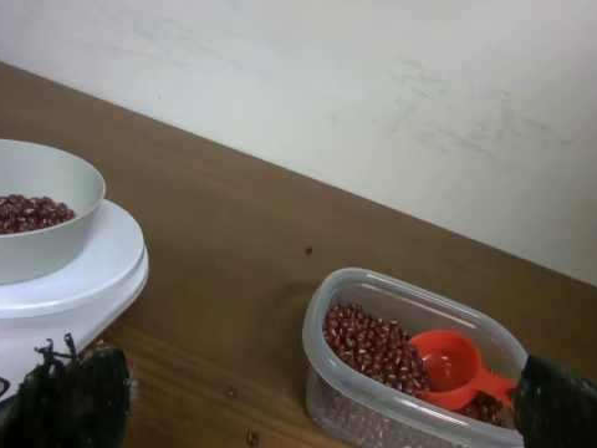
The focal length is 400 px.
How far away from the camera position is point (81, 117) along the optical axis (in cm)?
58.3

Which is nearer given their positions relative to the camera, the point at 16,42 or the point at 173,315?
the point at 173,315

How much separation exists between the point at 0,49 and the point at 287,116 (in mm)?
473

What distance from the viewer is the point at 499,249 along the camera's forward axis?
607 mm

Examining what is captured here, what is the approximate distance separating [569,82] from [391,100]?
22.5 centimetres

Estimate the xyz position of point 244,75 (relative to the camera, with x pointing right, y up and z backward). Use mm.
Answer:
(-77, 216, -593)

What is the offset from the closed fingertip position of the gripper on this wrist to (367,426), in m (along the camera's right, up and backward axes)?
(0.037, -0.093, -0.156)

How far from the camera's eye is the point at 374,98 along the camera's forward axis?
559mm

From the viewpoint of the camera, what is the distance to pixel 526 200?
564 mm

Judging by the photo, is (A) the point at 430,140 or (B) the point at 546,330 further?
(A) the point at 430,140

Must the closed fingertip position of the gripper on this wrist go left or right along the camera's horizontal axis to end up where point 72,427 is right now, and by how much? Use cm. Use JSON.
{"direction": "left", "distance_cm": 4.9}

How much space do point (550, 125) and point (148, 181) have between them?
1.701 ft

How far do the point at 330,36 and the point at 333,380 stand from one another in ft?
1.521

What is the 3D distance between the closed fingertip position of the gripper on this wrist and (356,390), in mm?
143

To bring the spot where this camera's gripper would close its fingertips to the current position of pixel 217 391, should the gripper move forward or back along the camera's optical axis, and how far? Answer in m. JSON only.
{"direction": "forward", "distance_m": 0.185}

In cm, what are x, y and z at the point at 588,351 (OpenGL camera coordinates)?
(33.7, -14.8, -44.0)

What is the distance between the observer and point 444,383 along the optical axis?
283mm

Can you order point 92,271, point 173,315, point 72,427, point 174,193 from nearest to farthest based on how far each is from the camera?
point 72,427
point 92,271
point 173,315
point 174,193

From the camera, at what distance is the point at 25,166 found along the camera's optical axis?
31.9 centimetres

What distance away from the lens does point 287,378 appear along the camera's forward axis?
0.302 metres

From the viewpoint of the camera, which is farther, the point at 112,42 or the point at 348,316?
the point at 112,42

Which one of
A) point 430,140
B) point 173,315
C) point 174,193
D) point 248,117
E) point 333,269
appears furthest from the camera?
point 248,117

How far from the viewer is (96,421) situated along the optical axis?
8.5cm

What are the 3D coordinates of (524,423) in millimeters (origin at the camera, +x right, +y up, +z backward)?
(52, -46, -88)

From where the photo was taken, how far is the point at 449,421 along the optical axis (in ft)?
0.707

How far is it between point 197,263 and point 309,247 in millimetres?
132

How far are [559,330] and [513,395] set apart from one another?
0.286 meters
